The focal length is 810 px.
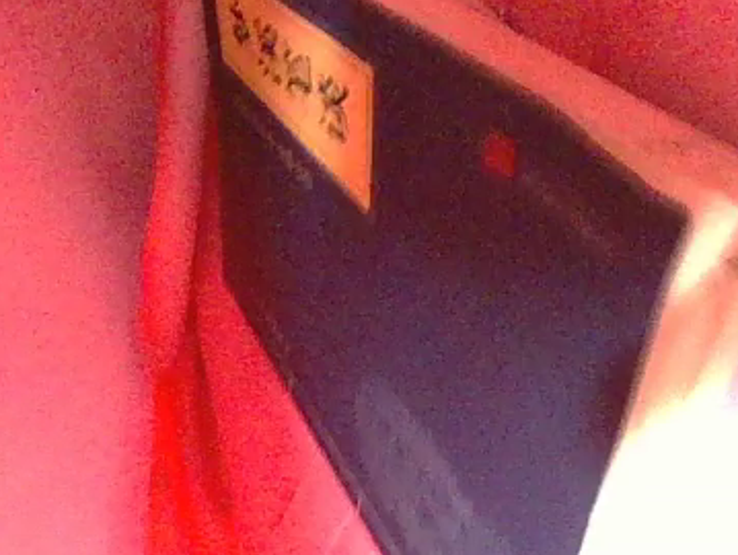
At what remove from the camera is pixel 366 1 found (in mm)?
130

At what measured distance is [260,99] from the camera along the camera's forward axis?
0.562 feet

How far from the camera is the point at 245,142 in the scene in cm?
18.4

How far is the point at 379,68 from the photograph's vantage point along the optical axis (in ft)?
0.43

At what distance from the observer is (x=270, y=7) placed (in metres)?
0.15
